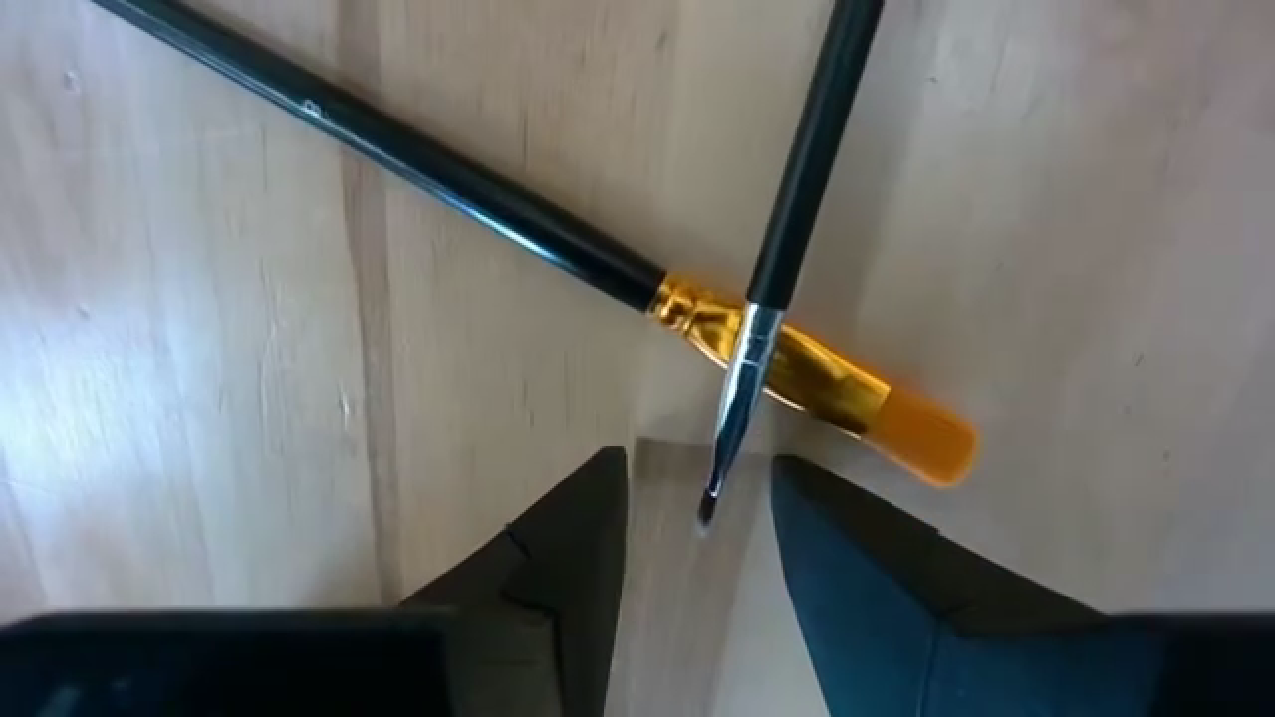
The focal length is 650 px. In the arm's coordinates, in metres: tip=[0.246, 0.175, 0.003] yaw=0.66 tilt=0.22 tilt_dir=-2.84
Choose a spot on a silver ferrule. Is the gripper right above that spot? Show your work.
Silver ferrule: at (746, 377)
Where the gripper would land: (703, 477)
Error right in the picture ≈ 0.007 m
Error up in the picture ≈ 0.020 m
Picture right, in the arm's axes = (cos(yaw), sin(yaw)) = (cos(0.66), sin(0.66)) = (0.790, 0.613)
Picture up, in the arm's axes = (-sin(yaw), cos(yaw)) = (-0.613, 0.790)
Move = error right * picture right + error up * picture up = 0.007 * (0.790, 0.613) + 0.020 * (-0.613, 0.790) = (-0.007, 0.020) m
Goal = tip + move = (0.246, 0.175) + (-0.007, 0.020) = (0.239, 0.195) m
Length of the move = sqrt((-0.007)^2 + 0.020^2) = 0.021 m
Lined up (within 0.02 m)? 0.021 >= 0.02, so no
